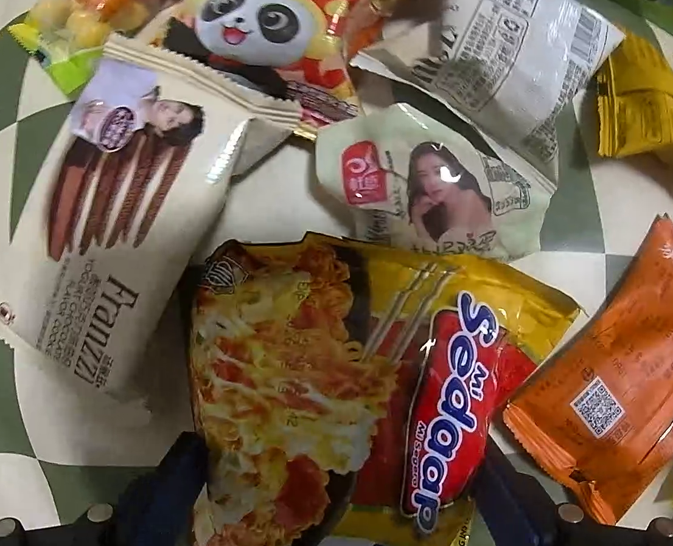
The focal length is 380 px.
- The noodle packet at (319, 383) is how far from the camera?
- 0.089 m
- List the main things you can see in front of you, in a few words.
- Mi Sedaap noodles, Franzzi pack, assorted wrapped packets, checkered cloth
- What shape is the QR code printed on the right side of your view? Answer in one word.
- Square
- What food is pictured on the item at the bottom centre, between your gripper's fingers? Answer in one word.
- Noodles
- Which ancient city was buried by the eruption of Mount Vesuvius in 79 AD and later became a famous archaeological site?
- The Roman city of Pompeii was buried by the eruption.
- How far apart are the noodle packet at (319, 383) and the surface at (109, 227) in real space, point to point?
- 0.073 m
